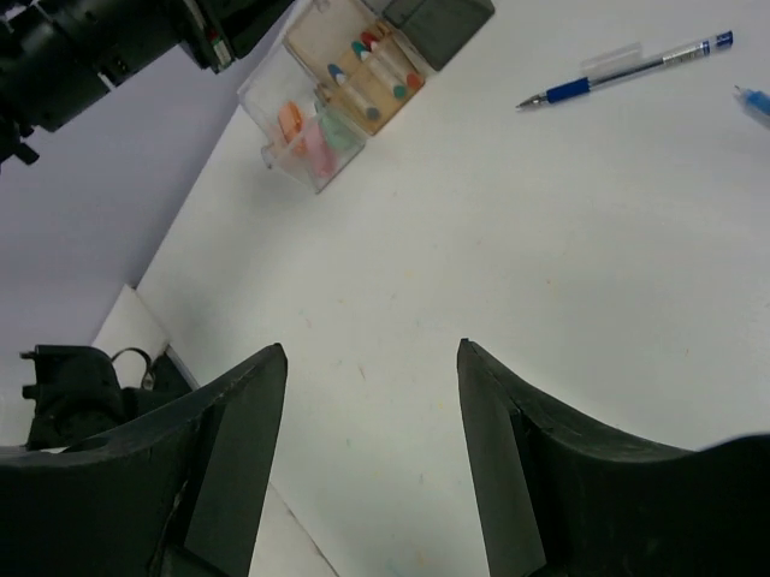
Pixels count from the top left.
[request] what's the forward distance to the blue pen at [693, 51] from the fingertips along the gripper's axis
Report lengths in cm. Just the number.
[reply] 22.4
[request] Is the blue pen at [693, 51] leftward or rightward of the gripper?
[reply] right
